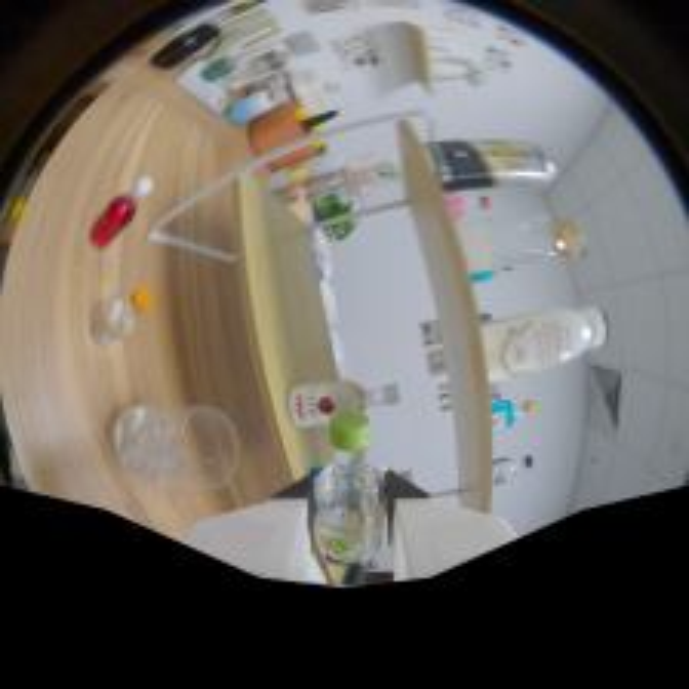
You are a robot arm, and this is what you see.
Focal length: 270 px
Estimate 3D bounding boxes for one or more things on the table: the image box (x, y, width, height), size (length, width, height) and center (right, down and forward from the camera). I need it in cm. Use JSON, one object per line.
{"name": "clear glass cup", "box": [114, 406, 126, 83], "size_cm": [6.6, 6.2, 13.8], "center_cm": [-15.8, 8.5, 17.6]}

